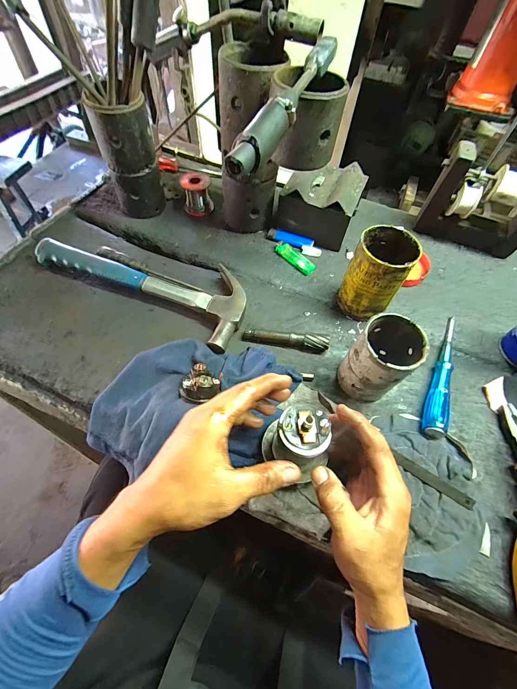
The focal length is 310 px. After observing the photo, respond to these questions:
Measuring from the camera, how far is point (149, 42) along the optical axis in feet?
1.266

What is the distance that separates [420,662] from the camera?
24.5 cm

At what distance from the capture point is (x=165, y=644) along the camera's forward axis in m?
0.399

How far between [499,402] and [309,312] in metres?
0.272

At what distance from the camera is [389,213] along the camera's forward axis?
59.8 centimetres

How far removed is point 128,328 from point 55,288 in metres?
0.146

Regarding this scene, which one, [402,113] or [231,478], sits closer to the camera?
[231,478]

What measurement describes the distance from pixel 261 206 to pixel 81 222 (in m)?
0.321

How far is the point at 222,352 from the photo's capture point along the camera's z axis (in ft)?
1.389

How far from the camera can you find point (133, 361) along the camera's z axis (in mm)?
397

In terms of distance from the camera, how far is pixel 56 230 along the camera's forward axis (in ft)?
1.755

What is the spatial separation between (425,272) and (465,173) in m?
0.155

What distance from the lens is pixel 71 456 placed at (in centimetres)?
115.2

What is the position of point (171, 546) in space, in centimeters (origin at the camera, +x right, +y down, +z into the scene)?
(-18.5, 42.9, 65.6)

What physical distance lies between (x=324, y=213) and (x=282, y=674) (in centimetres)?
64.0

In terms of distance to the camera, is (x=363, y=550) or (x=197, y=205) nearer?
(x=363, y=550)

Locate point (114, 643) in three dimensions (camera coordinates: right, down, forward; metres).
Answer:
(-0.187, 0.386, 0.401)

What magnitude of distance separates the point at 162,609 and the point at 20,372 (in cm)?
37.4

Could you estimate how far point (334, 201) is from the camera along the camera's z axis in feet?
1.542

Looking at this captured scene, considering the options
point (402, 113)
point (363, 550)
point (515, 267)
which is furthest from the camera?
point (402, 113)

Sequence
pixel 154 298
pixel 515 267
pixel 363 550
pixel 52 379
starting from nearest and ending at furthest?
pixel 363 550 → pixel 52 379 → pixel 154 298 → pixel 515 267

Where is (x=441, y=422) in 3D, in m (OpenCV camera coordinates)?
(0.215, 0.092, 0.364)
